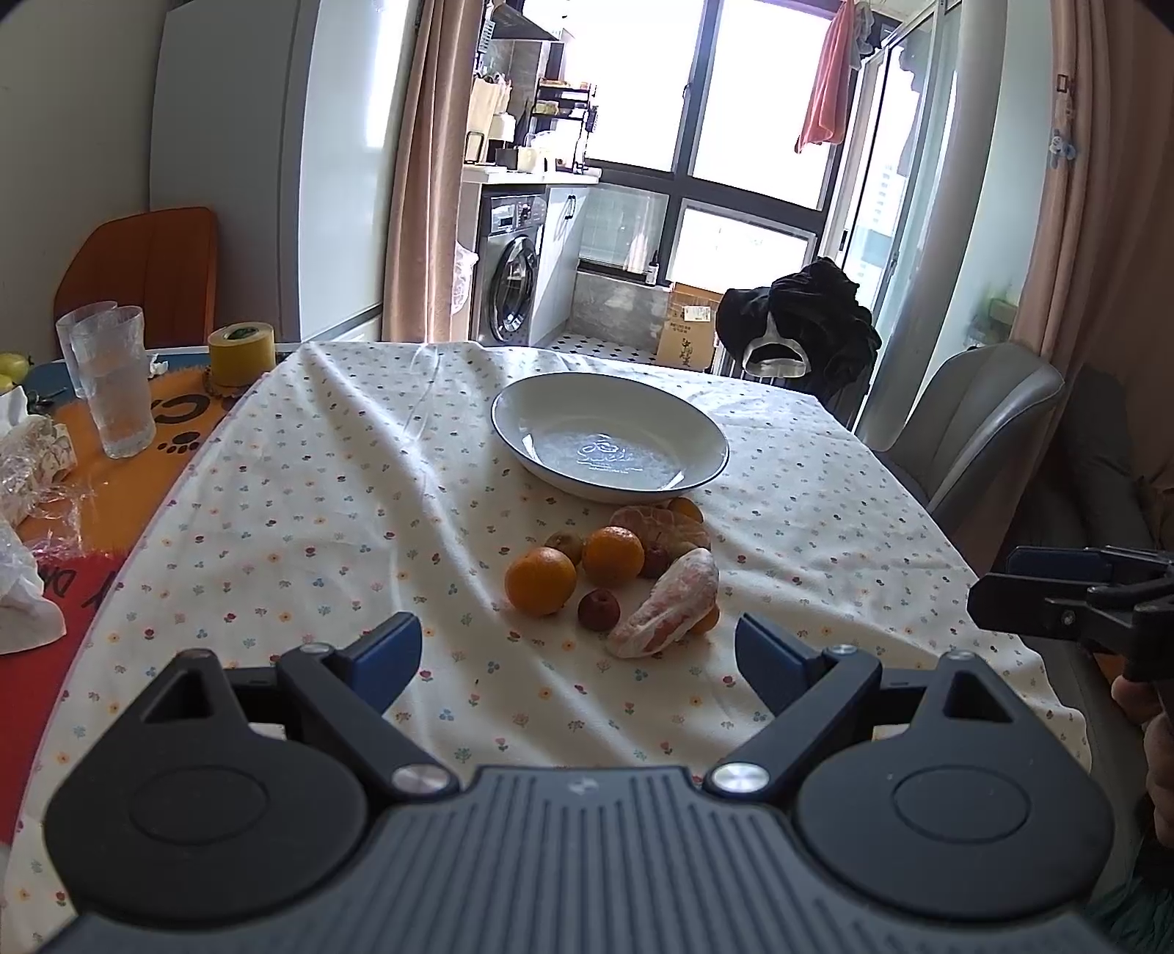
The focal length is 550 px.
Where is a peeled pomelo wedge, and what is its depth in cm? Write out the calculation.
Location: (671, 604)
Endpoints: (623, 658), (716, 565)
Apparent size = sqrt((716 - 623)**2 + (658 - 565)**2) = 132 px
True size ~ 7.8 cm
Distance = focal length * true size / apparent size = 550 * 7.8 / 132 = 32.5 cm
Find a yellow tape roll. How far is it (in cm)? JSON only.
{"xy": [240, 357], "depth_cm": 49.4}
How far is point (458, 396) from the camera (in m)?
0.546
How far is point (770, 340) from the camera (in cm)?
132.8
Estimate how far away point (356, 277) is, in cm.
112.5
